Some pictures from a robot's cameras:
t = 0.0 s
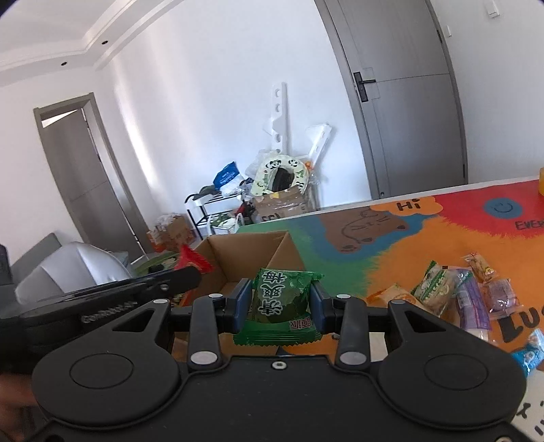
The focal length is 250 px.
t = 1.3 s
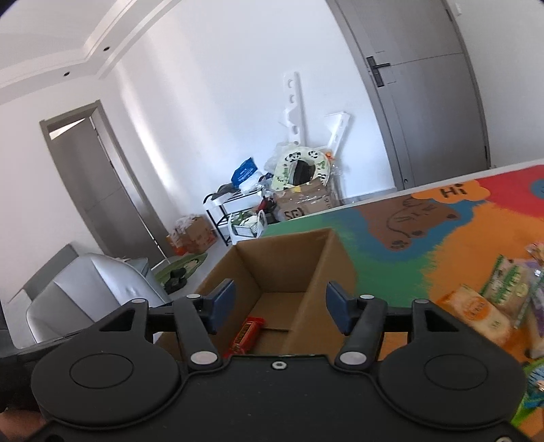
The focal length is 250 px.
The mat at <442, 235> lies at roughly 338mm from the camera.
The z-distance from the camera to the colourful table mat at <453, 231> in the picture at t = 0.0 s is 375mm.
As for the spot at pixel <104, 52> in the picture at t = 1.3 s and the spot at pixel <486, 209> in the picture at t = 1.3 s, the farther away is the spot at pixel <104, 52> in the picture at t = 1.3 s.
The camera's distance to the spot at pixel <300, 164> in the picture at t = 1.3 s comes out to 1700mm.
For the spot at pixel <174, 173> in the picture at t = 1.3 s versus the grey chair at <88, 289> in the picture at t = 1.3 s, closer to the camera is the grey chair at <88, 289> in the picture at t = 1.3 s.
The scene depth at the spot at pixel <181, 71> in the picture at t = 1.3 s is 1814mm.
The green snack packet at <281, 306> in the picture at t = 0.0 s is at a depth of 126mm.
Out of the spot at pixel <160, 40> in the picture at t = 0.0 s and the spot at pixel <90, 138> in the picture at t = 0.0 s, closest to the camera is the spot at pixel <160, 40> in the picture at t = 0.0 s.
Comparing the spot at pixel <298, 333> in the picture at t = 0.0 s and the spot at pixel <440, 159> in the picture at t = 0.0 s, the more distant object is the spot at pixel <440, 159> in the picture at t = 0.0 s.
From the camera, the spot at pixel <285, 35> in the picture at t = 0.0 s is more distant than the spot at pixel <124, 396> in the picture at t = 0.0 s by 1478mm.
